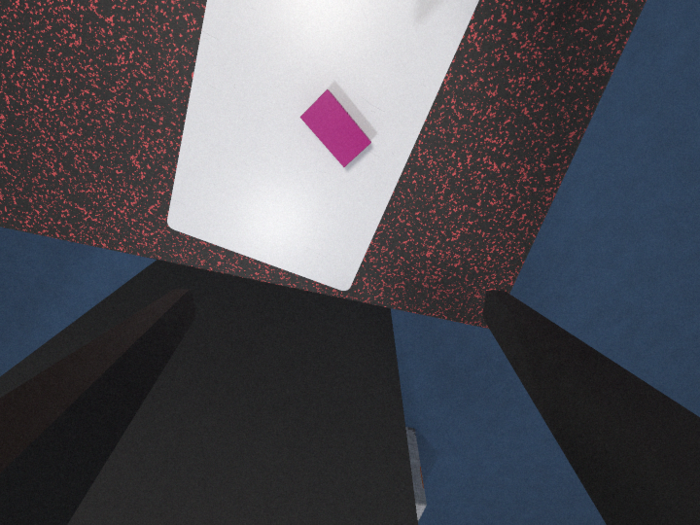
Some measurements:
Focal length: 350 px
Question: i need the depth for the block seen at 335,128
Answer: Approx. 11.9in

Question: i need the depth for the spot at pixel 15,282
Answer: Approx. 50.0in

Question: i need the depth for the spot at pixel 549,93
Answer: Approx. 11.9in

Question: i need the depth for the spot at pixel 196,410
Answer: Approx. 24.1in

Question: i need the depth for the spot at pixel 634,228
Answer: Approx. 43.5in

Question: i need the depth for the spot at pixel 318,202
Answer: Approx. 13.6in

